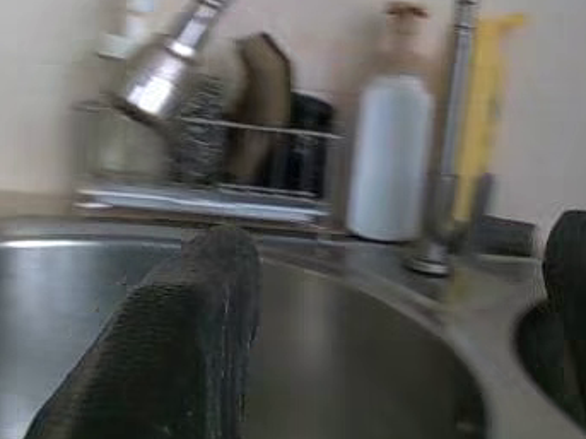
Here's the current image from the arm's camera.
Between point [293, 291] and point [405, 362], which is further from where the shot was taken? Tell me briefly.
Answer: That would be point [293, 291].
What's the z-distance of point [585, 270] from the camera? Report lengths in cm. Tell me briefly.
Answer: 8.4 cm or so.
Please compare point [117, 352] and point [518, 373] and say which is nearer to the camera. Tell me briefly.
Answer: Point [117, 352], by the look of it.
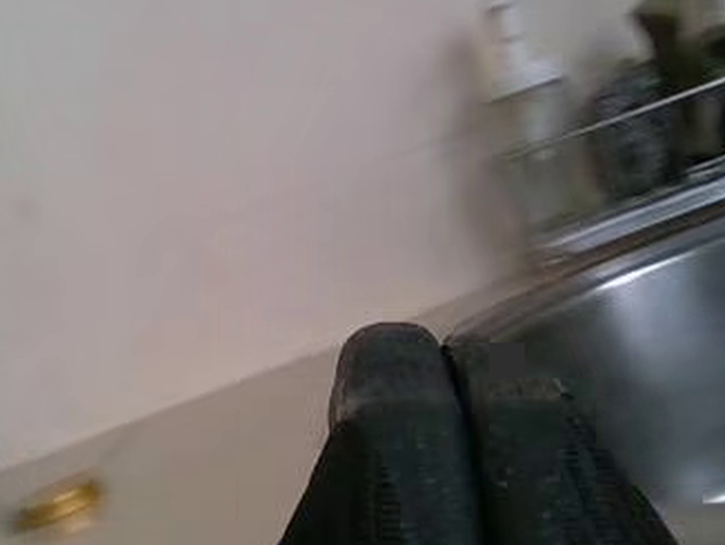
Between point [390, 523] and point [285, 374], which is further from where the shot was taken? Tell me briefly.
Answer: That would be point [285, 374].
What's the z-distance of point [701, 205] from the camera? Report lengths in cm. Tell me briefly.
Answer: 57.8 cm or so.
Please compare point [485, 123] and point [574, 354] and say which is nearer to the camera. Tell me briefly.
Answer: Point [574, 354], by the look of it.
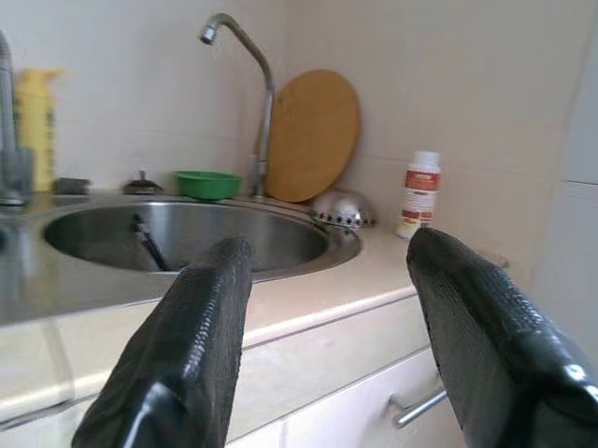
Between point [168, 253] and point [246, 124], which is further from where the shot was taken? Tell me briefly.
Answer: That would be point [246, 124].
What's the z-distance of point [302, 287] from the camera? Report lengths in cm. Tell me briefly.
Answer: 33.1 cm or so.
Please compare point [19, 234] and point [333, 91] and say which is nearer to the camera. Tell me briefly.
Answer: Point [19, 234], by the look of it.
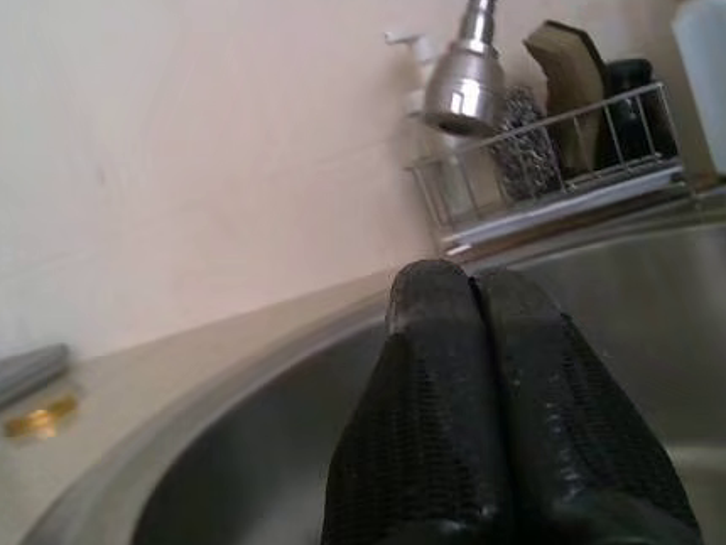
Between point [536, 424] and point [581, 280], which is further from where the shot was taken? Tell me briefly.
Answer: That would be point [581, 280].
What's the z-distance of point [127, 253] from the camera? Report lengths in cm. Tell me briefly.
Answer: 70.6 cm or so.
Please compare point [429, 198] and point [296, 463] and say which is nearer to the camera. Tell me briefly.
Answer: Point [296, 463], by the look of it.
